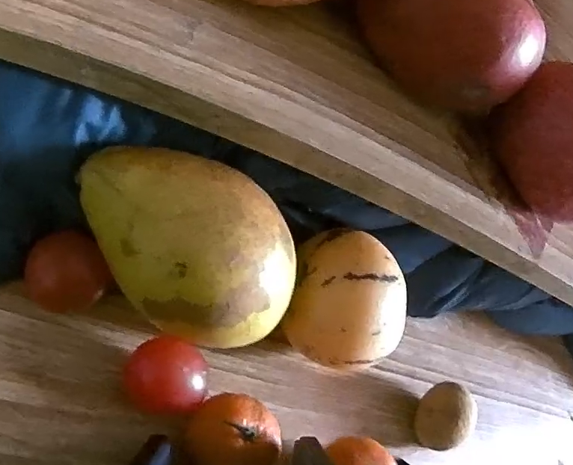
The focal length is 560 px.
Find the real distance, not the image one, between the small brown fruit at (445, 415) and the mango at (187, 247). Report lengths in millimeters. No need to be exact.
131 mm.
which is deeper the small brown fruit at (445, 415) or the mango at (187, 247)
The small brown fruit.
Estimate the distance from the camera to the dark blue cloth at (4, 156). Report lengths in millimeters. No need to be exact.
137 mm.
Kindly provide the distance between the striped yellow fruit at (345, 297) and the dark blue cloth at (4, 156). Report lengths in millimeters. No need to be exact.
111 mm.
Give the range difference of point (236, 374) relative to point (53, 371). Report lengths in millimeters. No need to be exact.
34 mm.
